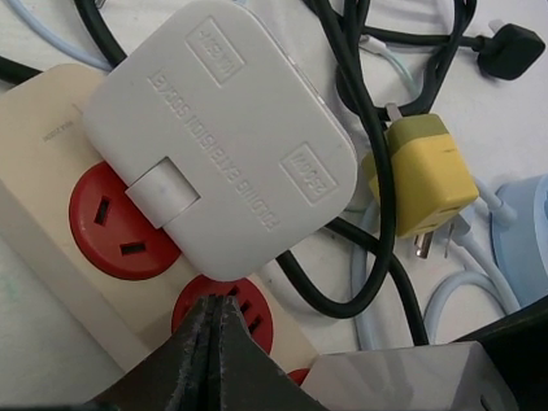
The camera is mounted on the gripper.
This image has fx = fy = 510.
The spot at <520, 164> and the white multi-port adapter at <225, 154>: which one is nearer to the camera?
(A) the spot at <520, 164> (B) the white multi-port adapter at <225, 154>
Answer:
(B) the white multi-port adapter at <225, 154>
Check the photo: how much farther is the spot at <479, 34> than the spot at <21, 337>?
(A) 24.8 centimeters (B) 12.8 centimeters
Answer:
(A) 24.8 centimeters
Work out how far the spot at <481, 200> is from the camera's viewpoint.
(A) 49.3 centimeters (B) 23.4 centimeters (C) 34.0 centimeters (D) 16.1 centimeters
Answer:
(C) 34.0 centimeters
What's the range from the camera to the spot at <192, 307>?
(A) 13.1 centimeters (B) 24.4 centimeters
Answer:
(A) 13.1 centimeters
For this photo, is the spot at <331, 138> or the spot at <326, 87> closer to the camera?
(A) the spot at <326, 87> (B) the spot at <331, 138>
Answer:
(B) the spot at <331, 138>
